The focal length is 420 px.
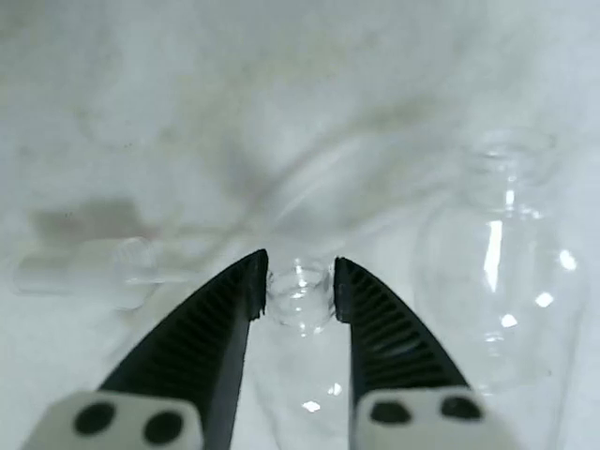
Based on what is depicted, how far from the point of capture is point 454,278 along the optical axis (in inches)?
5.28

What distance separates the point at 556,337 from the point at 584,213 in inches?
1.77

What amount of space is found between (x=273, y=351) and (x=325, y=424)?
4.4 cm

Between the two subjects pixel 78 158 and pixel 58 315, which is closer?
pixel 78 158

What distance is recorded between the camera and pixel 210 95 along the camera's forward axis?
0.377 feet

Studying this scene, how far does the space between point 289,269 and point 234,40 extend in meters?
0.070

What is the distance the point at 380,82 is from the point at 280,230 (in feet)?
0.174

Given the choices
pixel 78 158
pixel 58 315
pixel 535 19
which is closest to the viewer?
pixel 535 19

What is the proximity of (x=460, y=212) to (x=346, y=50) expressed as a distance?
0.056 m

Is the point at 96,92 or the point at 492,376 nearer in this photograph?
the point at 96,92

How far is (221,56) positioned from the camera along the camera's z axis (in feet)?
0.360

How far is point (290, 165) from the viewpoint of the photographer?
122mm

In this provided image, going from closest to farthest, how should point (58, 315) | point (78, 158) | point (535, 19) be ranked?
point (535, 19), point (78, 158), point (58, 315)

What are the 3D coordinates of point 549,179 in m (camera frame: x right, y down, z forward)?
(0.066, -0.013, 0.117)

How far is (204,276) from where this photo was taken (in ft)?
0.473

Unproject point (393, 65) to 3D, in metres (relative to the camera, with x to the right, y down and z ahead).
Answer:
(0.021, -0.040, 0.106)

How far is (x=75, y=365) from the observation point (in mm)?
173

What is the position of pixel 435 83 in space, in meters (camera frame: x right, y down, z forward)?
(0.032, -0.036, 0.107)

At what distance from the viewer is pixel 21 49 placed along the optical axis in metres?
0.115

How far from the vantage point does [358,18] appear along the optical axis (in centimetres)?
10.2

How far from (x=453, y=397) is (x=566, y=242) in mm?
72

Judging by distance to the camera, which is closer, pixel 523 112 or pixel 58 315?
pixel 523 112

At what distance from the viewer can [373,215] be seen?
0.417 feet
